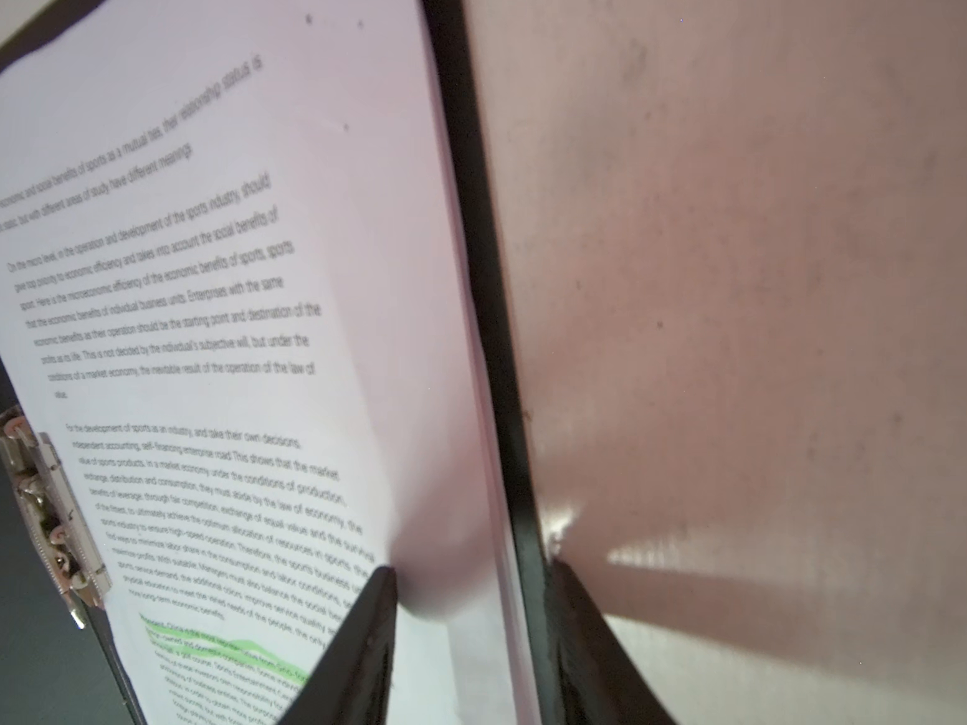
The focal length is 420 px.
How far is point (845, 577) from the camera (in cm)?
7.1
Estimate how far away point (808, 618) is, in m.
0.08
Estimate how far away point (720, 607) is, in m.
0.08
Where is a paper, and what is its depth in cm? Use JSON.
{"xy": [194, 178], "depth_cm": 9.7}
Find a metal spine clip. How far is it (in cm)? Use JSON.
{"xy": [53, 518], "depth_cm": 19.7}
